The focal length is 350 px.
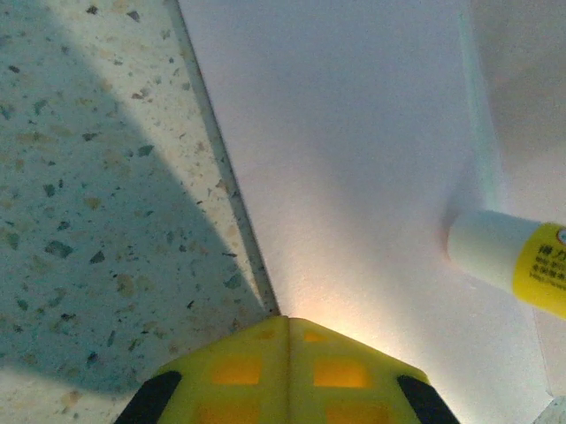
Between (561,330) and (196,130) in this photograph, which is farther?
(561,330)

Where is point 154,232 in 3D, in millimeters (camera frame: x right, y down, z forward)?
(-30, 5, 81)

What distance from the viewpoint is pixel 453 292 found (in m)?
0.125

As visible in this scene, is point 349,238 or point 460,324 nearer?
point 349,238

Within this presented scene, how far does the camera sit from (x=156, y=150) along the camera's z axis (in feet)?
0.266

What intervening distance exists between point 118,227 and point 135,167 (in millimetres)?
14

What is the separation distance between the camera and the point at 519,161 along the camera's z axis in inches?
5.56

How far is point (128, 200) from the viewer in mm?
79

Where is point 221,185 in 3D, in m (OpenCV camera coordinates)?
(-0.016, -0.007, 0.088)

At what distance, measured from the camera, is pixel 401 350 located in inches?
4.47

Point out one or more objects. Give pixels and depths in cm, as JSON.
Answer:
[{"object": "envelope", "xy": [354, 133], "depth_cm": 10.6}, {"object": "glue stick", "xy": [513, 261], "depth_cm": 9.8}]

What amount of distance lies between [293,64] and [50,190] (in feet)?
0.224

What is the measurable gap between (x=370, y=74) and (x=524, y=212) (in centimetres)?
9.2

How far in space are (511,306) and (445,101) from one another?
0.089m

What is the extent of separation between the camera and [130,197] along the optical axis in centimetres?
7.9

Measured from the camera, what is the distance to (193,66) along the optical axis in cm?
8.5

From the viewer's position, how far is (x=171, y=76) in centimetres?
8.3

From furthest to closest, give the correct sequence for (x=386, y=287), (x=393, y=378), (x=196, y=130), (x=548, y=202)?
(x=548, y=202)
(x=386, y=287)
(x=196, y=130)
(x=393, y=378)
